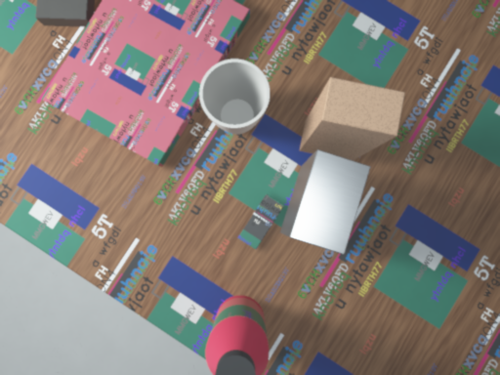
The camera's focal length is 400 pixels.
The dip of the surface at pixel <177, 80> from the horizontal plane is 0 degrees.
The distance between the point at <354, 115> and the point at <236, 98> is 18.4 cm.
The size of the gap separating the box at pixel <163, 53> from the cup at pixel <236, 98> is 2.1 cm.
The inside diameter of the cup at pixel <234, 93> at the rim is 6.3 cm.
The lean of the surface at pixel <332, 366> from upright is 90 degrees.
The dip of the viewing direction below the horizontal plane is 85 degrees.
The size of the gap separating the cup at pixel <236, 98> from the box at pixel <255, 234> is 7.5 cm.
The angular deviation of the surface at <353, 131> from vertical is 1 degree.
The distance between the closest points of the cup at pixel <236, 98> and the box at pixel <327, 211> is 6.3 cm.
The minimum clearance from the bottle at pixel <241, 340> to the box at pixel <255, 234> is 5.4 cm.
